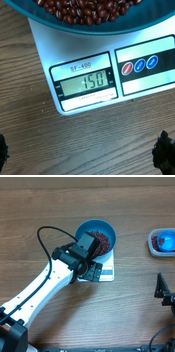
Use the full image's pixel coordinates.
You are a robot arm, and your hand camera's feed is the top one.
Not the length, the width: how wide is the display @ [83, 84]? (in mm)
17mm

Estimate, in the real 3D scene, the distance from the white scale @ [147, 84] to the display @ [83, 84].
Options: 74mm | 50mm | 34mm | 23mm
74mm

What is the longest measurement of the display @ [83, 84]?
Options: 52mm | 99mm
52mm

